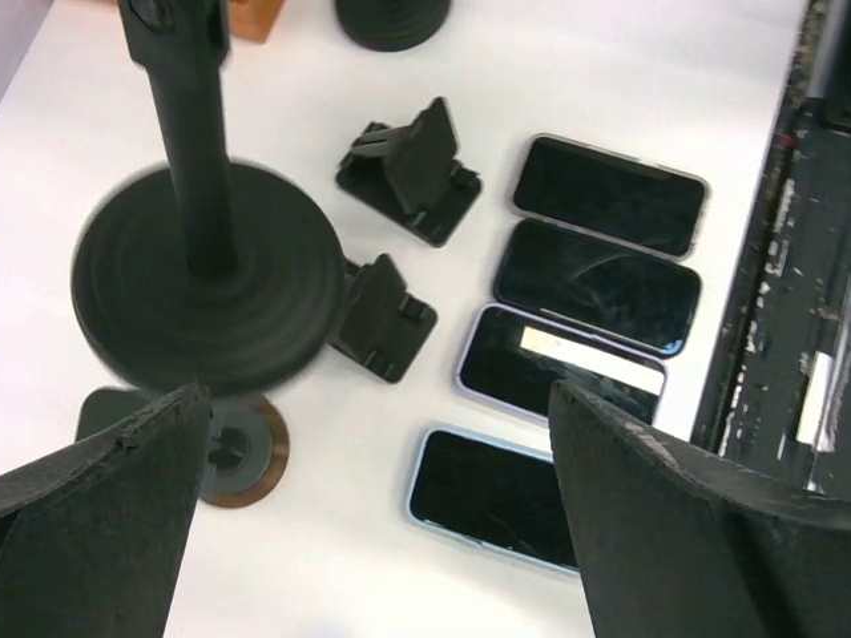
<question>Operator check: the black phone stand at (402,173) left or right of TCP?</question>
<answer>Looks like right.</answer>
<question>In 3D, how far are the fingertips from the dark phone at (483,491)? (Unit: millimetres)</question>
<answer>305 mm from the fingertips.</answer>
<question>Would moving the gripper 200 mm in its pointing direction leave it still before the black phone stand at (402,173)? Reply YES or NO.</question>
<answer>YES</answer>
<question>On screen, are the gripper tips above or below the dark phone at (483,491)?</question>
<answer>In the 2D image, the gripper tips are above the dark phone at (483,491).</answer>
